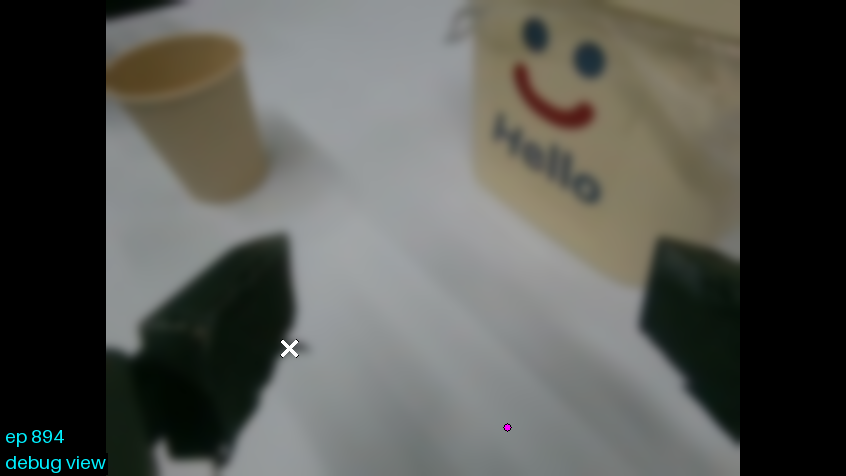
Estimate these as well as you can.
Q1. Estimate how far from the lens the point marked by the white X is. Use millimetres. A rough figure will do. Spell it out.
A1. Two hundred seven millimetres

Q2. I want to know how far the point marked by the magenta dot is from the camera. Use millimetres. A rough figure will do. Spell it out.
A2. One hundred seventy-nine millimetres

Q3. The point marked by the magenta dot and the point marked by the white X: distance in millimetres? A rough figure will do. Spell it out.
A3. One hundred six millimetres

